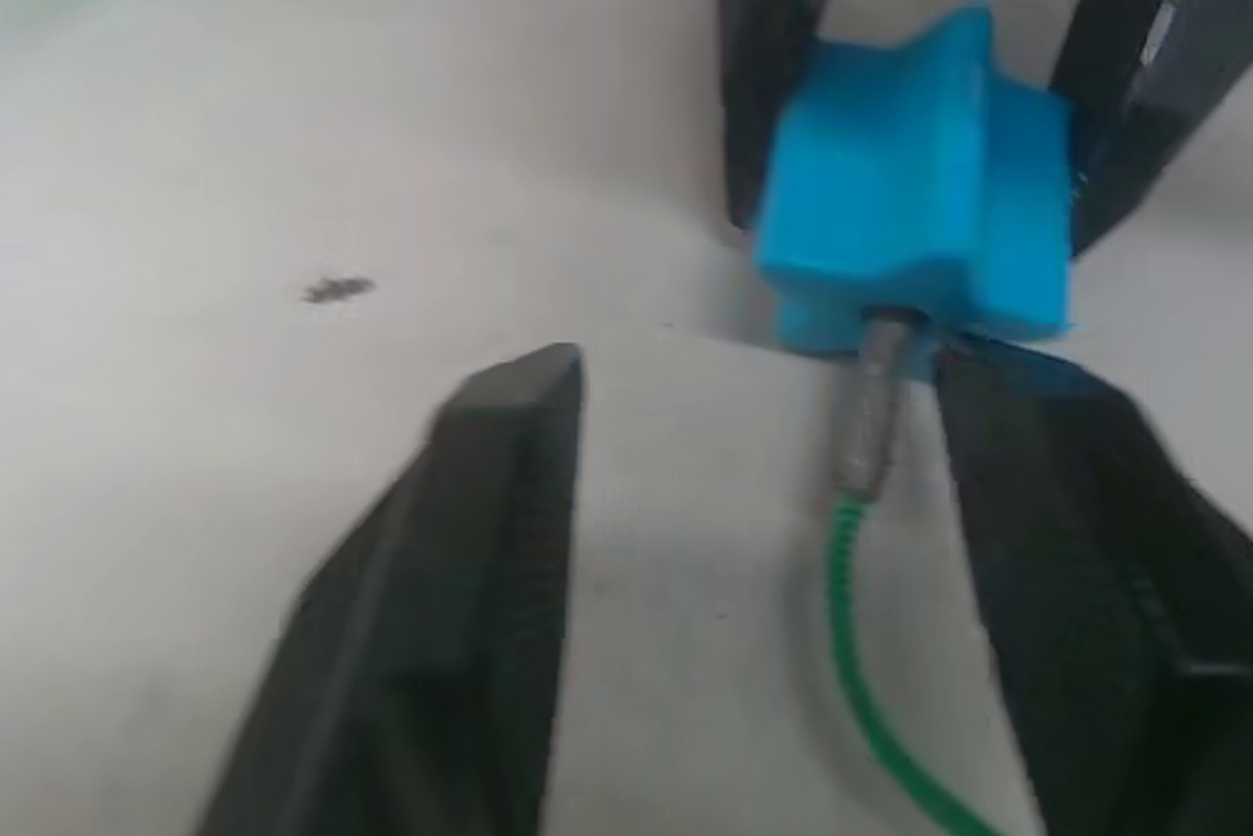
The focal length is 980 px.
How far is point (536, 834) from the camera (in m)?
0.071
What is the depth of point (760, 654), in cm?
9.9
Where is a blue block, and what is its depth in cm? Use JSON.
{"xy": [916, 178], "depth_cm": 9.4}
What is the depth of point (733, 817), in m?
0.092
